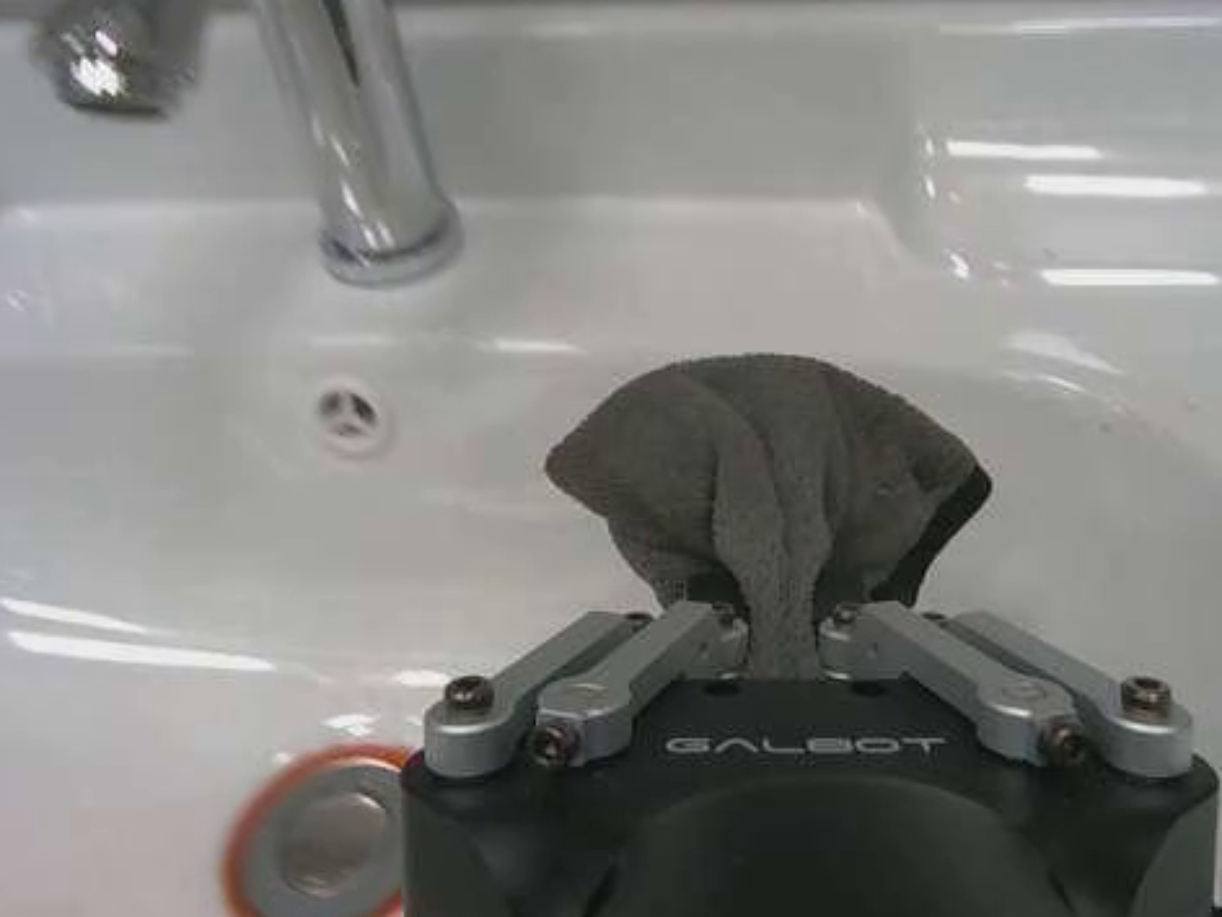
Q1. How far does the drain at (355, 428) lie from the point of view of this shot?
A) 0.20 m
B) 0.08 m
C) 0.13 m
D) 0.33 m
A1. D

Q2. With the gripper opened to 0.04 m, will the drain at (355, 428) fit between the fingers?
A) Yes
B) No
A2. A

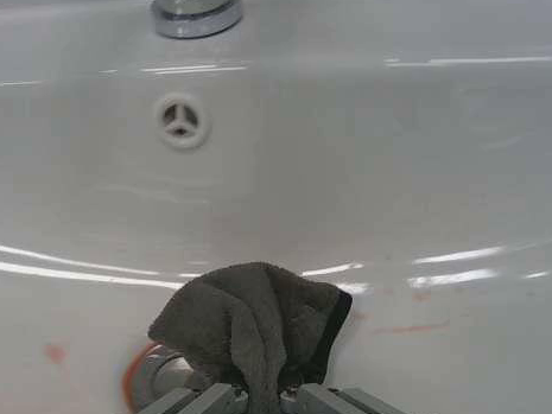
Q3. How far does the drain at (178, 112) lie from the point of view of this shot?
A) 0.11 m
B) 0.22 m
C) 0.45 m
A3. B

